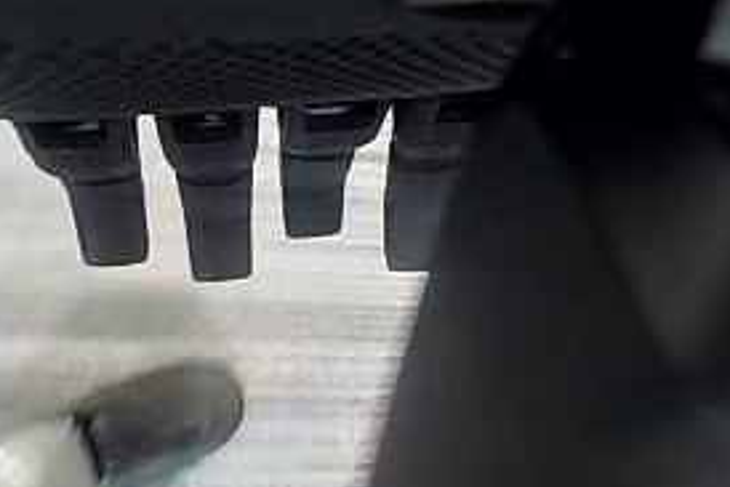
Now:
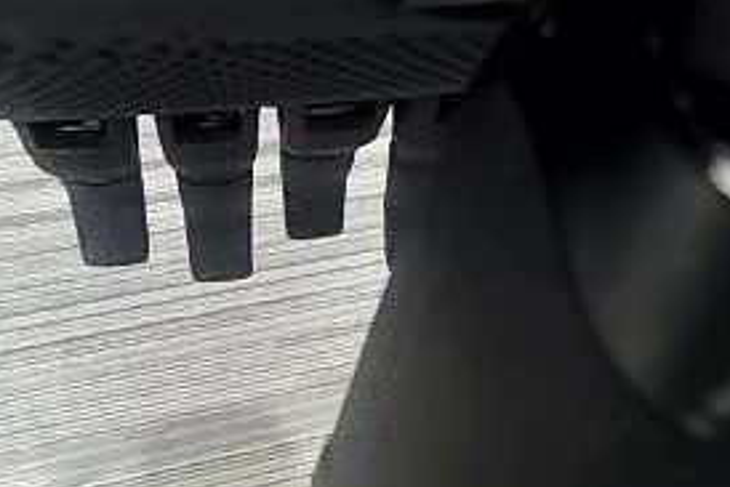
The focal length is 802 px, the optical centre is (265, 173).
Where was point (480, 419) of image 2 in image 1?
on the gripper
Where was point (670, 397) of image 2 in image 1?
on the gripper
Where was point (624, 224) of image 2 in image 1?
on the gripper
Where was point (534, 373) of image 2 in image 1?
on the gripper
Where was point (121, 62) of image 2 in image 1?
on the gripper
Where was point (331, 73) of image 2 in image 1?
on the gripper
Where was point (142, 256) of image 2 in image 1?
on the gripper
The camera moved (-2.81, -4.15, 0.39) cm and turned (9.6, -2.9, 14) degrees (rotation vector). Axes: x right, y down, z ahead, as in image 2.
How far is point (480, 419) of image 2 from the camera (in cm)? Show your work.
Match in image 1: it moves with the camera, so can't triangulate
Depth: about 7.1 cm
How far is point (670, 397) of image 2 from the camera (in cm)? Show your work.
Match in image 1: it moves with the camera, so can't triangulate
Depth: about 5.8 cm
